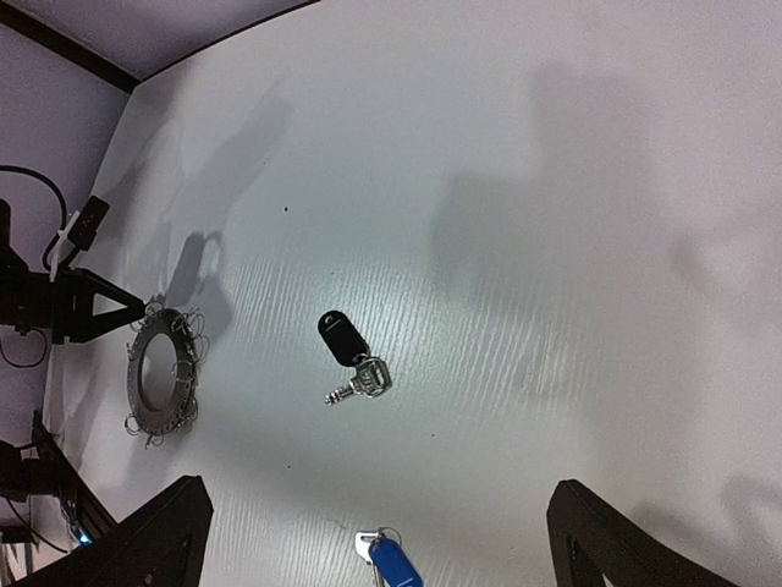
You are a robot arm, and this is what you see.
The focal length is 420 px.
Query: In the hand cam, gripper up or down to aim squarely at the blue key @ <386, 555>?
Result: Down.
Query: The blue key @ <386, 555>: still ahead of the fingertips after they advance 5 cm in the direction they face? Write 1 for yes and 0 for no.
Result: 1
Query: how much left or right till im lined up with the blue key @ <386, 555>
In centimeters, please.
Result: 0.4 cm right.
